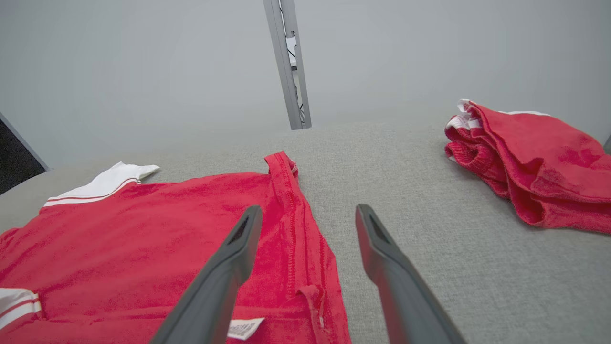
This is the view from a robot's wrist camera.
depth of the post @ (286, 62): 26.2 inches
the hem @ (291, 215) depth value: 8.8 inches
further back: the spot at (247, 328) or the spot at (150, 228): the spot at (150, 228)
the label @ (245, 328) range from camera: 5.6 inches
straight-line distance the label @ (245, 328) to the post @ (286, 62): 27.1 inches
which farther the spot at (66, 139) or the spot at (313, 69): the spot at (66, 139)
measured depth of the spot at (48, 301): 8.0 inches
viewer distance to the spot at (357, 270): 7.5 inches
